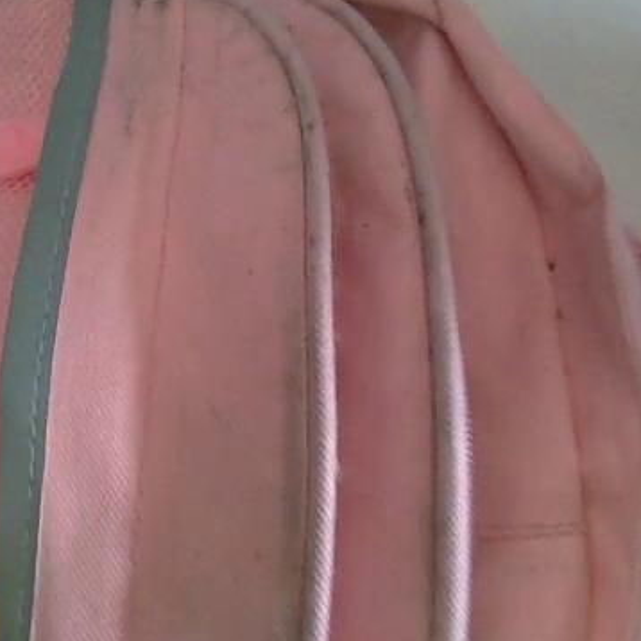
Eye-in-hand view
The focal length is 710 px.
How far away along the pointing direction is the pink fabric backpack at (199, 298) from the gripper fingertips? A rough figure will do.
5 cm
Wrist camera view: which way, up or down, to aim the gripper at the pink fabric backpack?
up
